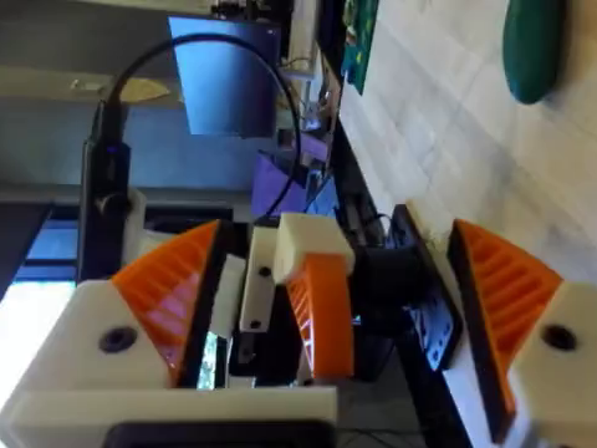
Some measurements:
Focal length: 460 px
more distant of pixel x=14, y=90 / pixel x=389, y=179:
Pixel x=14, y=90.
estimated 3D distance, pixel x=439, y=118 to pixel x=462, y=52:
7.0 centimetres.
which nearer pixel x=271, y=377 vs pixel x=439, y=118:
Pixel x=271, y=377.
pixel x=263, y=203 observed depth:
197.3 centimetres.
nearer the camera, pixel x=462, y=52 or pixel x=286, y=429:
Pixel x=286, y=429.
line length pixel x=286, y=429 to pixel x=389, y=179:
52.7 centimetres.
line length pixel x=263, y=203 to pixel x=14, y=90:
209.9 centimetres.
